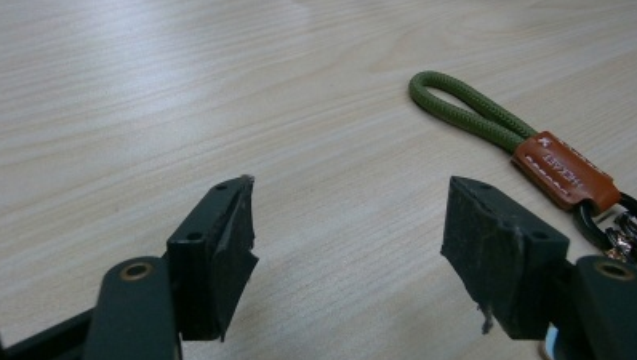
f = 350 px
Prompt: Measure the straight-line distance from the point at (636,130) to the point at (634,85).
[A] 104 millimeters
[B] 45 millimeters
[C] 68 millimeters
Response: B

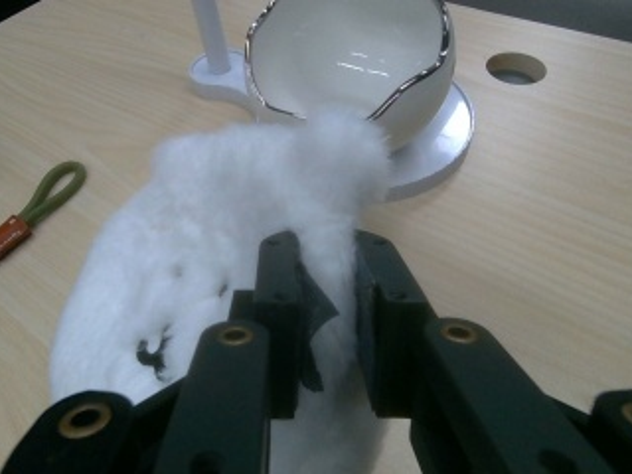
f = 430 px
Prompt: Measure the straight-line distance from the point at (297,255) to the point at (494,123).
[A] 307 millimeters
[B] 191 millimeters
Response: A

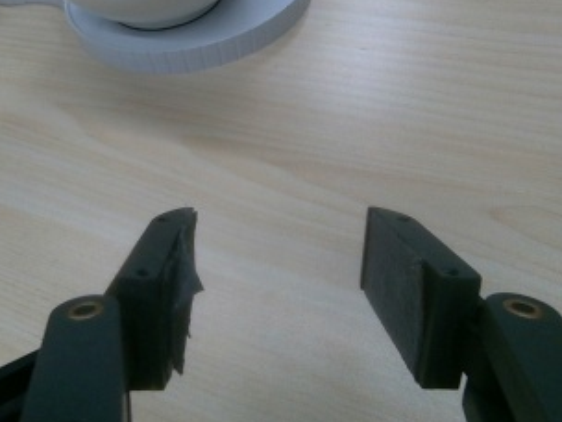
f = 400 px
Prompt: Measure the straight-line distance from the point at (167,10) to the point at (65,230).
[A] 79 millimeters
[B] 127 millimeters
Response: B

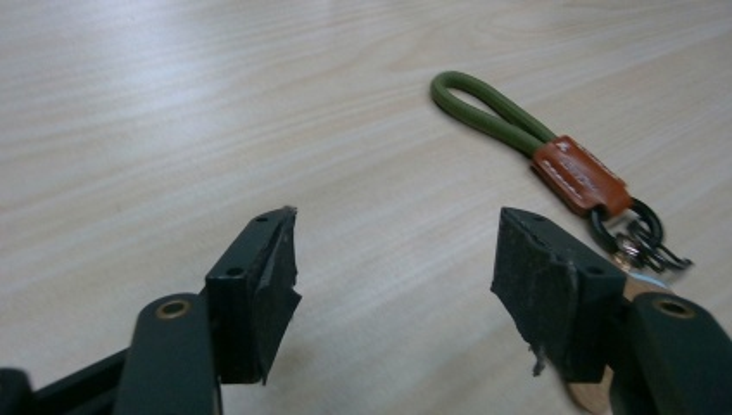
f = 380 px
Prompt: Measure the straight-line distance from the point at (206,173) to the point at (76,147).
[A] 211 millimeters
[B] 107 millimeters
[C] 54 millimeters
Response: C

